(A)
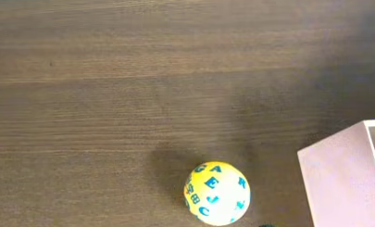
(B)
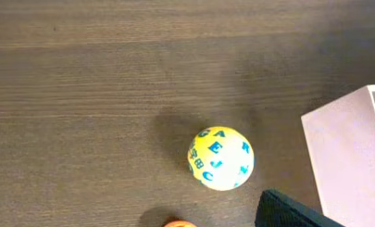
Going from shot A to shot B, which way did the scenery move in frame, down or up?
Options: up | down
up
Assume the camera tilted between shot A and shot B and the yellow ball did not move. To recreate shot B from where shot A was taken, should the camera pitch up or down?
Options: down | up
down
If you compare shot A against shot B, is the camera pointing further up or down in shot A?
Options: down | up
up
